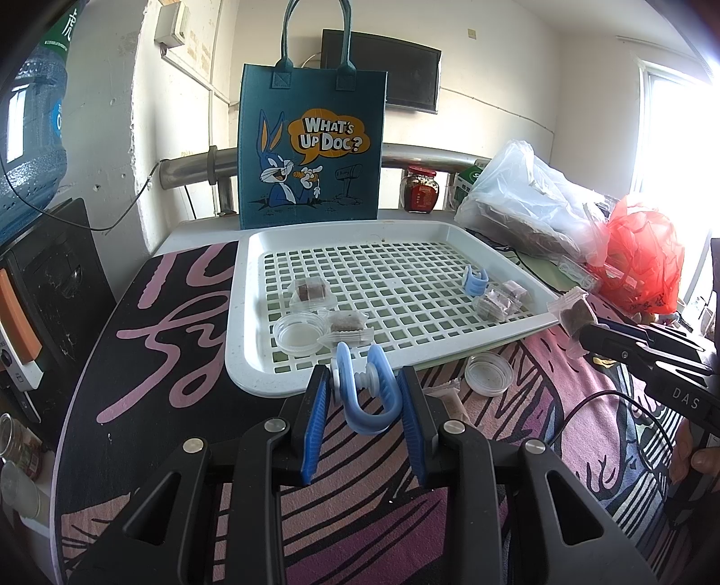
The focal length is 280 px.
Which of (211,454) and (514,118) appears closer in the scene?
(211,454)

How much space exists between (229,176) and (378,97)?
31.5 centimetres

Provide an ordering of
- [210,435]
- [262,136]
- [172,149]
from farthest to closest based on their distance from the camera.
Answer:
[172,149]
[262,136]
[210,435]

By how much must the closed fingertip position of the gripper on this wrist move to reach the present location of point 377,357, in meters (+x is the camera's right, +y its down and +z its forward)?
(0.007, -0.011, -0.012)

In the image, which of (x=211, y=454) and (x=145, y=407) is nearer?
(x=211, y=454)

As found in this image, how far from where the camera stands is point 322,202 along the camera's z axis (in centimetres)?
47.0

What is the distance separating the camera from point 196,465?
5.4 centimetres

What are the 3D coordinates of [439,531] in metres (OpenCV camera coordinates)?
(0.042, 0.122, 0.105)

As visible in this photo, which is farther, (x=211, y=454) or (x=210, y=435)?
(x=210, y=435)

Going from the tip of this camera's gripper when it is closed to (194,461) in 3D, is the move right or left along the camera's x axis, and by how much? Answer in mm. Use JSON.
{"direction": "left", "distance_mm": 45}

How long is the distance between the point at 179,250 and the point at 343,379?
0.38 meters

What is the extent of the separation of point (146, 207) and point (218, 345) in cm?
34.4

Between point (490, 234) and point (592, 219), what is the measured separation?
0.20m

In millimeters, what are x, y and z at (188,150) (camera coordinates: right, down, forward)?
(-455, -398, 541)

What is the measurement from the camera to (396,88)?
1250 millimetres

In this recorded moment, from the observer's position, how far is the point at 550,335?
250 millimetres

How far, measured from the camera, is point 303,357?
195 millimetres

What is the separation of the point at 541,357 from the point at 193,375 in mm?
305

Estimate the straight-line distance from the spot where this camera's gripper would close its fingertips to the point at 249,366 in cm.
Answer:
6.9

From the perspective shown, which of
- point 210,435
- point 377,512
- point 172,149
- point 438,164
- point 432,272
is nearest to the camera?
point 377,512

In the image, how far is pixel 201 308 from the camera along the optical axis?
0.24 metres

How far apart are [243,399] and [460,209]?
49.7 centimetres

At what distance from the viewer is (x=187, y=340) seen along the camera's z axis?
207 mm

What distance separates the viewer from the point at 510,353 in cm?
22.6

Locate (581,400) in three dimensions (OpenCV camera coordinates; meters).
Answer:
(0.194, 0.086, 0.175)

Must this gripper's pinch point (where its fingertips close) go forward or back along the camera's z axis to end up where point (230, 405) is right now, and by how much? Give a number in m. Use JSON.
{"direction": "forward", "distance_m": 0.033}

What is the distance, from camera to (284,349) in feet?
0.64
